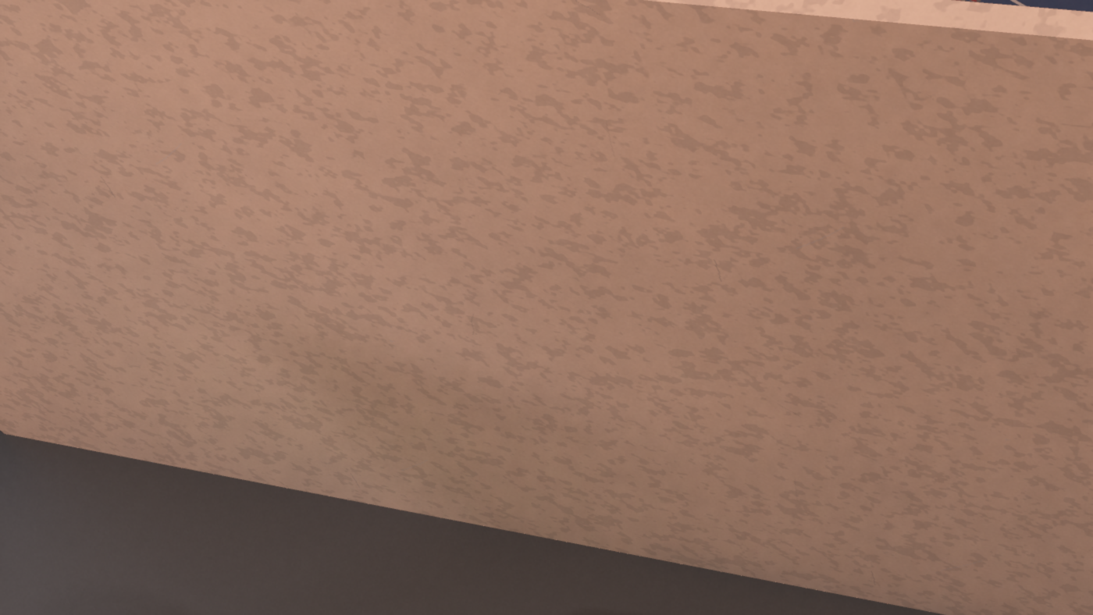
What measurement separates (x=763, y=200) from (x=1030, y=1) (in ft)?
0.172

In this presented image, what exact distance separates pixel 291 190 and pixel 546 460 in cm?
10.5

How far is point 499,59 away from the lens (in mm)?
396

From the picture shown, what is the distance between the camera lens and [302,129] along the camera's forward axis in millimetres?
440

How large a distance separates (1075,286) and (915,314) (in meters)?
0.034

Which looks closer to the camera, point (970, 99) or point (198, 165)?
point (970, 99)

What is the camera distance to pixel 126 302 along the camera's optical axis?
0.541 m

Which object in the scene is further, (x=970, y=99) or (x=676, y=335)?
(x=676, y=335)

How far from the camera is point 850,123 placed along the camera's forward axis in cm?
37.8

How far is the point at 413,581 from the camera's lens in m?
0.590

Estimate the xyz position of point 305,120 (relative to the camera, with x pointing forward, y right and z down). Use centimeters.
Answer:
(43.7, -4.1, -3.2)

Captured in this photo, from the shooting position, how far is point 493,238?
453 millimetres

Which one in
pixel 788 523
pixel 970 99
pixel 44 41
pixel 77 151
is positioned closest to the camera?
pixel 970 99

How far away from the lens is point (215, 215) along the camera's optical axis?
1.590 ft

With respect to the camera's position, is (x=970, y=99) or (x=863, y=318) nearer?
(x=970, y=99)

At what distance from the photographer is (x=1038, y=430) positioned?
0.449 m

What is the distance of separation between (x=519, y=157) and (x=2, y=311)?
0.627 feet

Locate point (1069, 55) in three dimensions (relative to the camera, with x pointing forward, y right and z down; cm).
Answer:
(34.3, 7.1, -3.4)

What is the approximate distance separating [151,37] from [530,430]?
0.454ft

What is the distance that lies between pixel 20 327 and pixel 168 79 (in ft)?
0.502

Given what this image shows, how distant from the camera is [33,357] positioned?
59.1 centimetres

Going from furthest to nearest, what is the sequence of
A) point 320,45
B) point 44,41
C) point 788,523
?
point 788,523 → point 44,41 → point 320,45

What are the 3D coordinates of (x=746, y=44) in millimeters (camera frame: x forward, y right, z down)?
(368, 29, -38)
